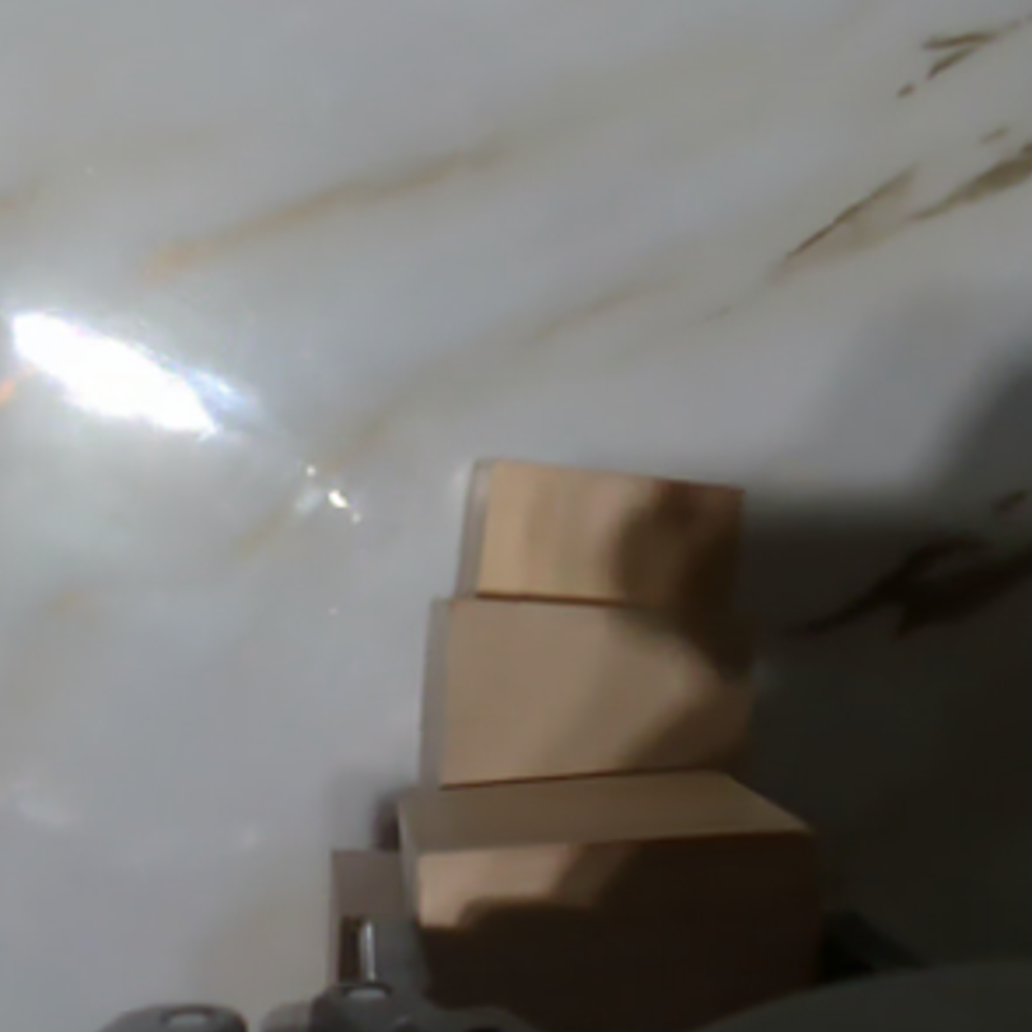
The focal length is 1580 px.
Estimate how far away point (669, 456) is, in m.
0.346
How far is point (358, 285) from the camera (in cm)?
34.3
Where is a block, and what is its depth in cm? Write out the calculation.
Pixel: (578, 687)
Endpoints: (428, 692), (750, 692)
Span in pixels = 750 - 428 = 322 px
Physical span ≈ 6.0 cm
Distance = focal length * physical span / span in pixels = 1580 * 6.0 / 322 = 29.4 cm
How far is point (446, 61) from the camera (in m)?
0.339
